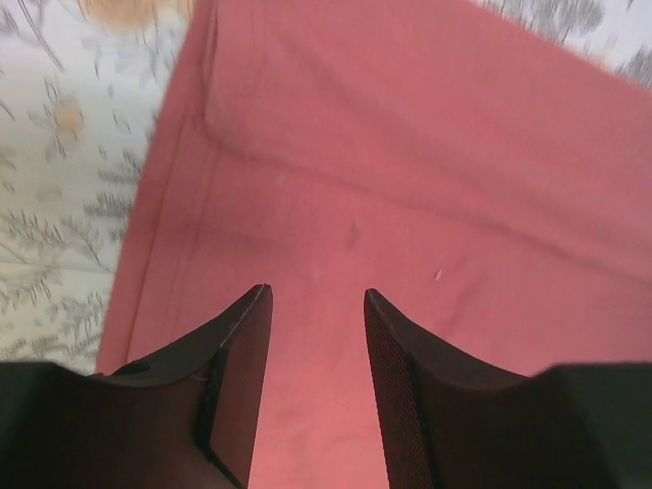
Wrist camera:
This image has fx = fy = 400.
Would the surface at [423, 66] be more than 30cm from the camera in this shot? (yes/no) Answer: no
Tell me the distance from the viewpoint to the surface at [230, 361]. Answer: about 8.5cm
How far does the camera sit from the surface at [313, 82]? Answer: about 20.7cm
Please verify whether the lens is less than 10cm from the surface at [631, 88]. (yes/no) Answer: no
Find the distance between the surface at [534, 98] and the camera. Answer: about 22.9cm
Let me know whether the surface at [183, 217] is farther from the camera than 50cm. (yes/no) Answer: no
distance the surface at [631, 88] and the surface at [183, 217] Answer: about 27.3cm
